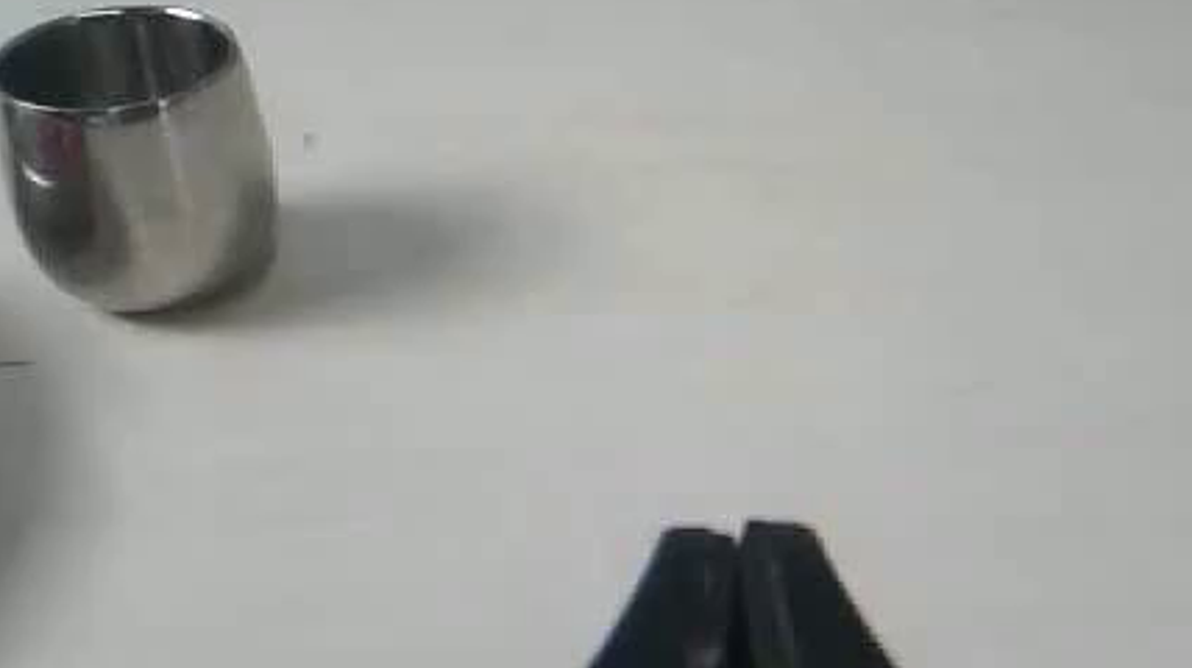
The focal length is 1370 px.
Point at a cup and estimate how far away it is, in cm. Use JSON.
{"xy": [132, 162], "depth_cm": 38.3}
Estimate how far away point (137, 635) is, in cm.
32.6
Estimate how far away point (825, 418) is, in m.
0.397
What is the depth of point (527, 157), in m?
0.501
